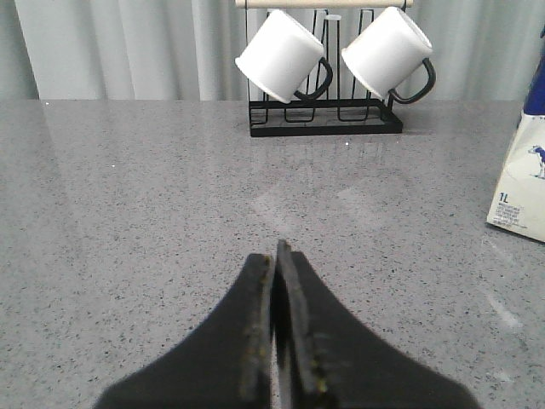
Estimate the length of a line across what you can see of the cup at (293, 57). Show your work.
Actual span: about 8.9 cm
Edge pixels: (267, 92), (311, 34)
Apparent span = sqrt((311 - 267)^2 + (92 - 34)^2) = 73 px
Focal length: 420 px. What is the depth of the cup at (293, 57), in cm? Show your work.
Distance from the camera = focal length * actual span / apparent span = 420 * 8.9 / 73 = 51.2 cm
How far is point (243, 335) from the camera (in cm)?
7.5
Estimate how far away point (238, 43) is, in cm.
73.7
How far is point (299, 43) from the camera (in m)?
0.513
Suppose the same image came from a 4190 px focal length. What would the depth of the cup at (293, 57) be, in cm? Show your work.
Distance from the camera = focal length * actual span / apparent span = 4190 * 8.9 / 73 = 510.8 cm
